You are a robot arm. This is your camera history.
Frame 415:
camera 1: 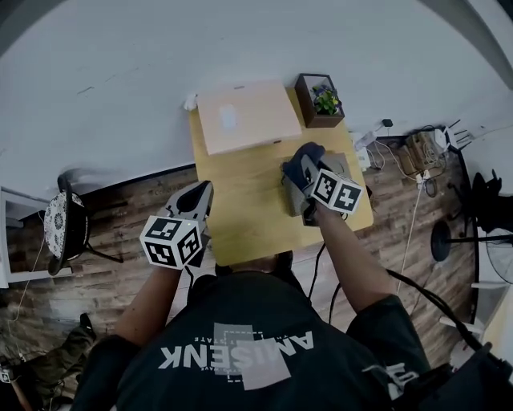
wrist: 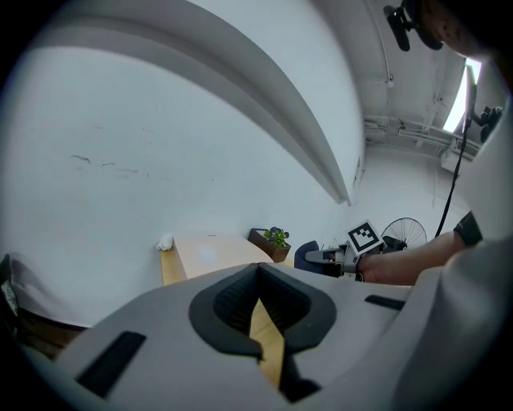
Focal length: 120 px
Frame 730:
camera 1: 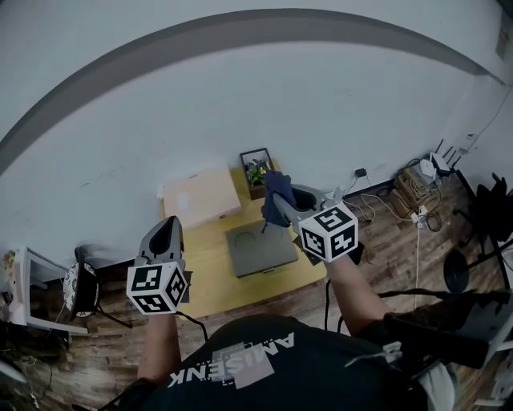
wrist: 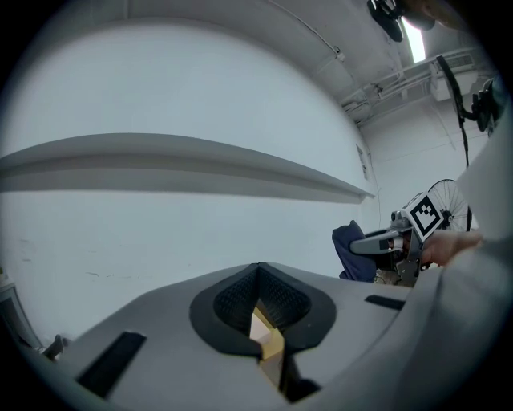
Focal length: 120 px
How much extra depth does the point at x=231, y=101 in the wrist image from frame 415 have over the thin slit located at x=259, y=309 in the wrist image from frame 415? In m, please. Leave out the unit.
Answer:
0.088
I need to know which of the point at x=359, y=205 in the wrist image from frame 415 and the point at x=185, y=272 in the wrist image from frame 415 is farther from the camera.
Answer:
point at x=359, y=205 in the wrist image from frame 415
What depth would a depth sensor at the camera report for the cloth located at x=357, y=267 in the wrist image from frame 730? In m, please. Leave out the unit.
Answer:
0.185
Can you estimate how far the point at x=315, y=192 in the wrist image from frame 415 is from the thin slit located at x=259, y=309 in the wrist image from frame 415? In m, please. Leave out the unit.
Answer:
1.039
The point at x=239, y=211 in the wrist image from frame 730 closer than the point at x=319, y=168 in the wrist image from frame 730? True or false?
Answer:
true
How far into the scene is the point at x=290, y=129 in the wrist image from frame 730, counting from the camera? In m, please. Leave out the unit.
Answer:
0.584
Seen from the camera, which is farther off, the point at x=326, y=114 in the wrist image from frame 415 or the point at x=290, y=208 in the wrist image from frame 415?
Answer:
point at x=290, y=208 in the wrist image from frame 415
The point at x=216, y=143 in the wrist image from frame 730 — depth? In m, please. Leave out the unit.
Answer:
0.378
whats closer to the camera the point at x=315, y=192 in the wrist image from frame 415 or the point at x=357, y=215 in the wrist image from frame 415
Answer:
point at x=315, y=192 in the wrist image from frame 415
